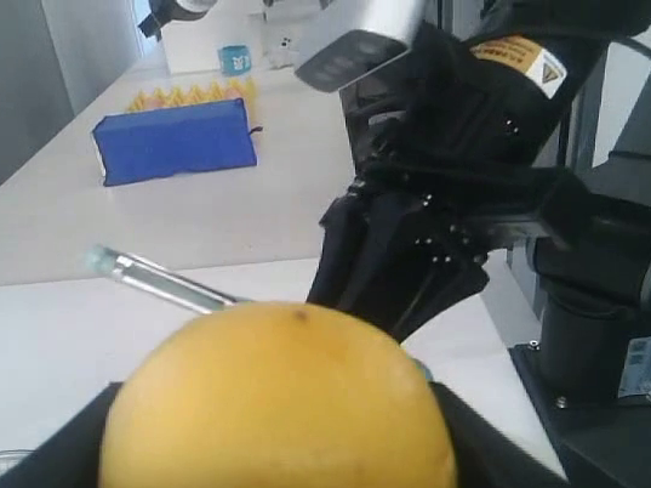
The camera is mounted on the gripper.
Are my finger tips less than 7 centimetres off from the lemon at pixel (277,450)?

Yes.

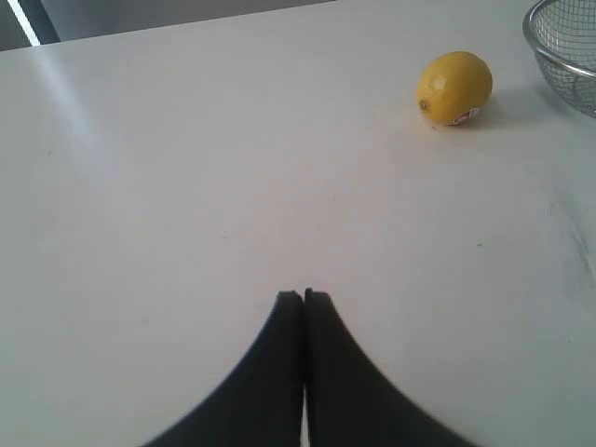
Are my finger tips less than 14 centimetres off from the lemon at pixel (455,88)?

No.

